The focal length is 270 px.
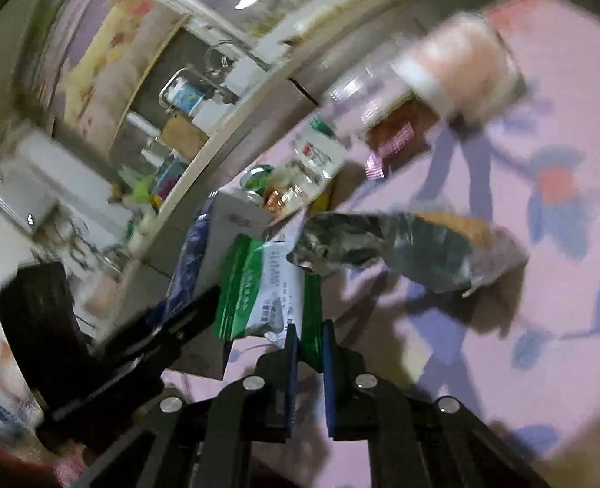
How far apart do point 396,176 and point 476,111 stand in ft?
0.354

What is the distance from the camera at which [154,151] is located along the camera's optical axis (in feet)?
4.495

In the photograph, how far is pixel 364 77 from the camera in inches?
9.63

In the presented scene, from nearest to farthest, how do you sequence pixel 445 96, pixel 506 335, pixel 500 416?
pixel 500 416, pixel 506 335, pixel 445 96

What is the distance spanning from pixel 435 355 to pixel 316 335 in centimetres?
7.7

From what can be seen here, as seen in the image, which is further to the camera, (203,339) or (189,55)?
(189,55)

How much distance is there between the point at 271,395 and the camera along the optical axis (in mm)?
72

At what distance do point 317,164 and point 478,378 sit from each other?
239mm

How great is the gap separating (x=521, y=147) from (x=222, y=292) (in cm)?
23.2

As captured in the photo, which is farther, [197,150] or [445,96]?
[197,150]

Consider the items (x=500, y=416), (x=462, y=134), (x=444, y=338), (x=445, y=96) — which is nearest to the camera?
(x=500, y=416)

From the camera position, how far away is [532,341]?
3.55 inches

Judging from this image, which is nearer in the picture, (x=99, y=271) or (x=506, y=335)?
(x=506, y=335)

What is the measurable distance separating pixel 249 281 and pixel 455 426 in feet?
0.397

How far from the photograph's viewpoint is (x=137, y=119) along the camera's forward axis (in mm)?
1244

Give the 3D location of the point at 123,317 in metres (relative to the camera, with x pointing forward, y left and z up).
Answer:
(1.025, 0.838, -0.326)

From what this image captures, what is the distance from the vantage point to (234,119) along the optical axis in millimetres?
710

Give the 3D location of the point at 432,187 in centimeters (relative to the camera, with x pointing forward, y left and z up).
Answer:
(19.3, -10.5, 4.7)

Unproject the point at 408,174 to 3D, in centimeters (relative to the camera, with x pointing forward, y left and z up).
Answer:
(22.2, -9.6, 6.4)

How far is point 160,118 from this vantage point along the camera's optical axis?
1261 millimetres

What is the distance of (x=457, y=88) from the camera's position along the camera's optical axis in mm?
152

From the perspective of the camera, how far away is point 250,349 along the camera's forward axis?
0.266 meters

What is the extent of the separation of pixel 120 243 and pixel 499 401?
2.026 meters
